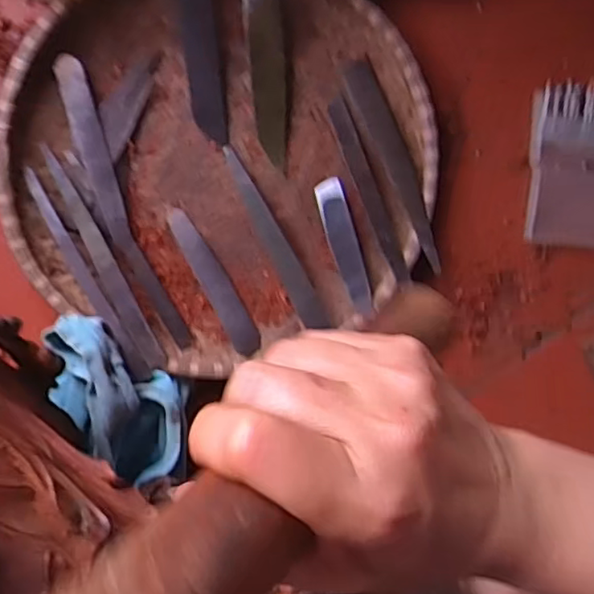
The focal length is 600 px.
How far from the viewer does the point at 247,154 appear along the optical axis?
1.591ft

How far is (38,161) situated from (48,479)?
0.889ft

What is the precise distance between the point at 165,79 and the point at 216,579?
0.425m

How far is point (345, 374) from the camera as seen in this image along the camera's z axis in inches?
7.59

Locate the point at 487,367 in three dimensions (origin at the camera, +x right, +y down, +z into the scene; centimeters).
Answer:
(16.0, 5.9, 51.5)

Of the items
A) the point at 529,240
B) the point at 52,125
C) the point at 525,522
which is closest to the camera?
the point at 525,522

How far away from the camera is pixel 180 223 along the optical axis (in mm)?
482

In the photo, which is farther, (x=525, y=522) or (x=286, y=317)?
(x=286, y=317)

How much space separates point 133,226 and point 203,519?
14.28 inches

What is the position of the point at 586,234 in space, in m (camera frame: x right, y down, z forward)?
(0.244, -0.053, 0.510)

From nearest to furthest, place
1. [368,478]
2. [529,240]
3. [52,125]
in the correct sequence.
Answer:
1. [368,478]
2. [52,125]
3. [529,240]

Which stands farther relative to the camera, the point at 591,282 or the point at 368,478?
the point at 591,282

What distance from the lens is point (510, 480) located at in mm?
213

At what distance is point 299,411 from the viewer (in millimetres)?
177

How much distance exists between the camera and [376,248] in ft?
1.602

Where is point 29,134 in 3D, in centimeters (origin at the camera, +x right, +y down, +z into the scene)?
(-21.1, -12.8, 45.5)

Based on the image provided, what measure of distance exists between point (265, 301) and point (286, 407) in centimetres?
31.4

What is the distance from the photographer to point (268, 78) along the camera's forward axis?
483 mm

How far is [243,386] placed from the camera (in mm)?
183

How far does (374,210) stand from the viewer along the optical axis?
48.6 cm

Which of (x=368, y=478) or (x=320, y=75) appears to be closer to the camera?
(x=368, y=478)

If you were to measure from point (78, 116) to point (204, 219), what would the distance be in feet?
0.424

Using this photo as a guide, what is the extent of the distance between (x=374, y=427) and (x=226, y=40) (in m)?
0.396
